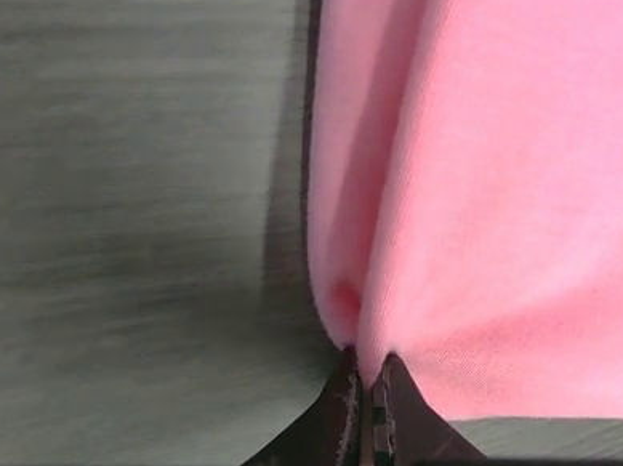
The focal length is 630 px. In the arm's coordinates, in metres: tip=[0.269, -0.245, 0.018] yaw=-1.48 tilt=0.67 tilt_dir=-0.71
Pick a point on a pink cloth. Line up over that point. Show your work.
Pink cloth: at (606, 122)
Going straight down, the gripper lands at: (367, 363)
Gap right in the picture ≈ 0.067 m
Gap up in the picture ≈ 0.052 m
Picture right, in the arm's axes = (cos(yaw), sin(yaw)) = (cos(-1.48), sin(-1.48)) = (0.091, -0.996)
Picture up, in the arm's axes = (-sin(yaw), cos(yaw)) = (0.996, 0.091)
Move = gap right × picture right + gap up × picture up = 0.067 × (0.091, -0.996) + 0.052 × (0.996, 0.091) = (0.058, -0.062) m
Target = tip + move = (0.269, -0.245) + (0.058, -0.062) = (0.327, -0.307) m
Distance to move = √(0.058² + (-0.062)²) = 0.085 m
Already lined up (within 0.02 m)? 0.085 ≥ 0.02, so no
